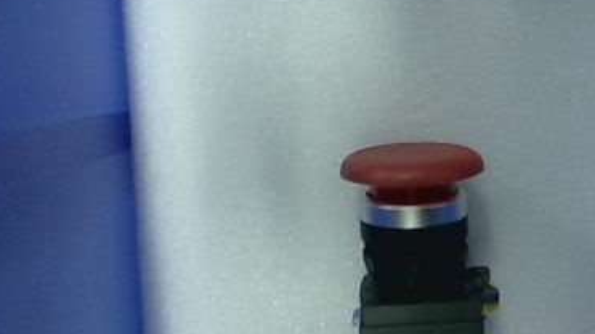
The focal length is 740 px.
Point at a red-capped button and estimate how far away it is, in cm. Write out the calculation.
Pixel: (406, 172)
Endpoints: (340, 173), (480, 173)
Span in the image = 480 - 340 = 140 px
Physical span ~ 3.6 cm
Distance = focal length * physical span / span in the image = 740 * 3.6 / 140 = 19.0 cm
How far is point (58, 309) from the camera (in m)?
0.177
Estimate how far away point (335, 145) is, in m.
0.221
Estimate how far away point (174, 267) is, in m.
0.224
